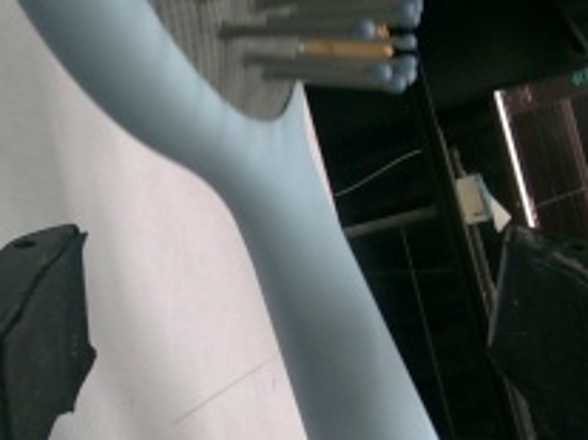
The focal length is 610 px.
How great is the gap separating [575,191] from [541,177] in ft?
0.294

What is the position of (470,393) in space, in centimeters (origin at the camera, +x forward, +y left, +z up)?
(167.2, -46.8, -46.7)

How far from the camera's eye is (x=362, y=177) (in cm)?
175.0

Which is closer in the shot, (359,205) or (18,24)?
(18,24)

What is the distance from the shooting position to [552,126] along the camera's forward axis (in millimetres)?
1659

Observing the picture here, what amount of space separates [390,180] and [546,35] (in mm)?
551

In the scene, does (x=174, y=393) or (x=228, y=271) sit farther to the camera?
(x=228, y=271)

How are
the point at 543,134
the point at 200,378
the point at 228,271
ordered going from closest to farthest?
the point at 200,378 < the point at 228,271 < the point at 543,134

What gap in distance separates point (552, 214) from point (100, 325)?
1.670 m

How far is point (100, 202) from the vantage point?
0.161 metres

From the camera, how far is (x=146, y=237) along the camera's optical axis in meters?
0.180

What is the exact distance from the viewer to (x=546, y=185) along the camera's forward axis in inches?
65.34

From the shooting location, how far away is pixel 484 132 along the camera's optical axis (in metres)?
1.675

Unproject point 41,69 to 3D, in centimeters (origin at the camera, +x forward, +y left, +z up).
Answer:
(15.2, 6.4, 3.8)

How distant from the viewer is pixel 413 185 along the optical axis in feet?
5.658

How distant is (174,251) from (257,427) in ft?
0.244

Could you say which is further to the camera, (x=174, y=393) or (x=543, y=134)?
(x=543, y=134)

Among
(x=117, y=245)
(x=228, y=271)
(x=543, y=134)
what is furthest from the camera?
(x=543, y=134)

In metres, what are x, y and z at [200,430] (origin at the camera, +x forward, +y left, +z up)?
(0.180, 0.028, -0.063)

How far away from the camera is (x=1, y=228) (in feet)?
0.404

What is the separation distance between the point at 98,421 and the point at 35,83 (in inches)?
3.29

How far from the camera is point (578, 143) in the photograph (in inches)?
64.95

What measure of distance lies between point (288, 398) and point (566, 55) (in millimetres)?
1654
